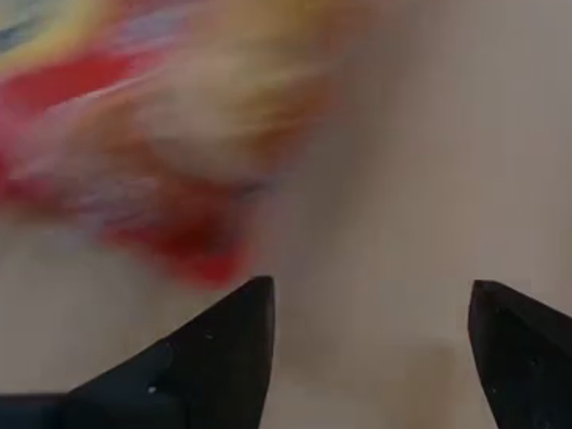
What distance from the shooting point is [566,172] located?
0.183 metres

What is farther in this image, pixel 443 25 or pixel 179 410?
pixel 443 25

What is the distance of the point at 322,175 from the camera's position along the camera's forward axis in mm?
164

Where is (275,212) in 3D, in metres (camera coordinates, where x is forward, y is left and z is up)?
(0.159, 0.003, 0.000)

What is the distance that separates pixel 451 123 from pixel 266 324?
4.62 inches

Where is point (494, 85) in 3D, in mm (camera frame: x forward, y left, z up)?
(185, -78, 49)

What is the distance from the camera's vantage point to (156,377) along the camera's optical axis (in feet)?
0.212

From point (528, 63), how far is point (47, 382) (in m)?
0.194

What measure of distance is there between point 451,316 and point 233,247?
74mm

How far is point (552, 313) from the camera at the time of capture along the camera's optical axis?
0.083 metres

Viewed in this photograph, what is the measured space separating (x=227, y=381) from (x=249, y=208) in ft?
0.294

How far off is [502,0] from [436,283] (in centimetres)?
11.8

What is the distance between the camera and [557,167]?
0.183 metres

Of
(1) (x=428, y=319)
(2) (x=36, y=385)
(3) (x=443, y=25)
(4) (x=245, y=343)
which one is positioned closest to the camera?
(4) (x=245, y=343)

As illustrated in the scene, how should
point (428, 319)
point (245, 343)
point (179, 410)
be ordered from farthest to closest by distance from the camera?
point (428, 319), point (245, 343), point (179, 410)

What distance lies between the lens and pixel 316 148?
166 mm

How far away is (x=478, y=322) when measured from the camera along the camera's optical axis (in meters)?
0.098

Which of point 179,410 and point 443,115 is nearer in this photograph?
point 179,410

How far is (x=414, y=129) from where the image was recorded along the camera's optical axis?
0.174 m

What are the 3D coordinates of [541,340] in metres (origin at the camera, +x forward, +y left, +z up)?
(0.073, -0.038, -0.019)

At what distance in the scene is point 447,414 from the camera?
0.155m

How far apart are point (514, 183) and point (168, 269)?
12.2 cm

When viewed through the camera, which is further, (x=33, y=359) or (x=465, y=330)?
(x=465, y=330)
